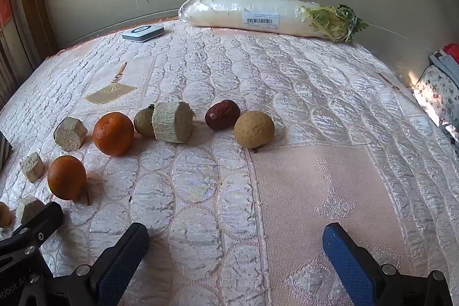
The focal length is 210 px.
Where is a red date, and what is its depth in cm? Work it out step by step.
Pixel: (222, 119)
Edge pixels: (206, 123), (239, 108)
Apparent size = √((239 - 206)² + (123 - 108)²) = 36 px
Real size ≈ 2.8 cm
Distance from the camera = focal length × real size / apparent size = 210 × 2.8 / 36 = 16.3 cm
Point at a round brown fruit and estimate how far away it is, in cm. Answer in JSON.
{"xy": [254, 129], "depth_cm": 13.3}
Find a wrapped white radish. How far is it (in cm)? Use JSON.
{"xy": [254, 15], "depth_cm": 26.8}
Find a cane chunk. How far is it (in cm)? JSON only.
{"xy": [174, 122], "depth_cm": 13.3}
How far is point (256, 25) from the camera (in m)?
0.285
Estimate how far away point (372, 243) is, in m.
0.101
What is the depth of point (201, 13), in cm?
28.6
